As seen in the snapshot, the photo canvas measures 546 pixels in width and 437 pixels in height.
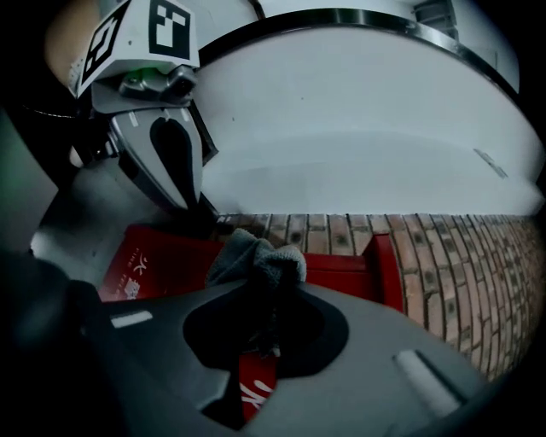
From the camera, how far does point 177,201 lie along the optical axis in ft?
0.325

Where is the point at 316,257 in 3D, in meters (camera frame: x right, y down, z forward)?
(0.043, 0.041, 0.118)

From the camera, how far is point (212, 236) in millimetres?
443

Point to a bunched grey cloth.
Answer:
(256, 254)

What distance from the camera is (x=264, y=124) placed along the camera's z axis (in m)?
0.366

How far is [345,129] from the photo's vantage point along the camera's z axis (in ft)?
1.008

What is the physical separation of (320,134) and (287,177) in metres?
0.187

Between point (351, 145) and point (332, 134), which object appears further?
point (332, 134)

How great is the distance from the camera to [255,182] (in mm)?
347

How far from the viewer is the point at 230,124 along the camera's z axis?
0.386 meters

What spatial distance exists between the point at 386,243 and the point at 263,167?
0.284m

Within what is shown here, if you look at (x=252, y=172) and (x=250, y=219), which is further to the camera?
(x=250, y=219)

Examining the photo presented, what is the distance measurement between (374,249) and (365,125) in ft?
1.263

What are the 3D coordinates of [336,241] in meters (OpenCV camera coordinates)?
(0.171, 0.069, 0.317)

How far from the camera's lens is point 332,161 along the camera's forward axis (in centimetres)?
25.5

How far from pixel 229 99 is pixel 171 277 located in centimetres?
49.4

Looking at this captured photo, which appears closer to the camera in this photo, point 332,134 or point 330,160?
point 330,160

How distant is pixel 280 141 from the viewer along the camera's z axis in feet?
1.262
